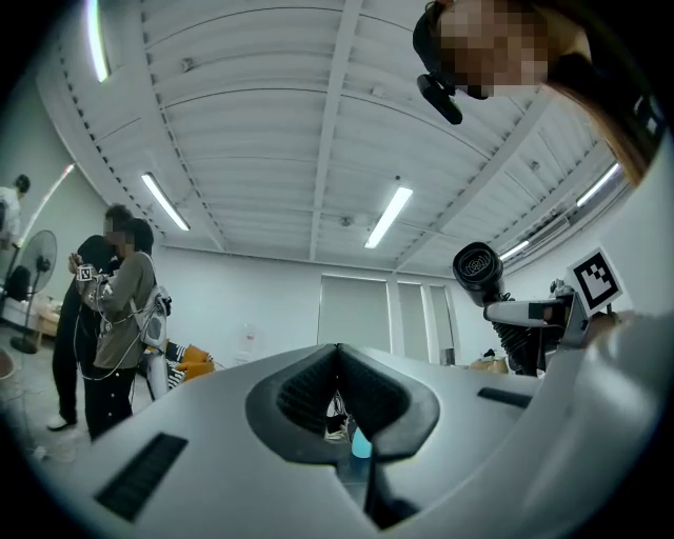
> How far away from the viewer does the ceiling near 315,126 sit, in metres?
1.348
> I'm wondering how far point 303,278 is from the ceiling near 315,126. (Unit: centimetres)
293.7
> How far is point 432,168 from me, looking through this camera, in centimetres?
169.5
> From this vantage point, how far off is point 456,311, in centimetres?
394.3
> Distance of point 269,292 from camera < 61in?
no
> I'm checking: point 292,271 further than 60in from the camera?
yes
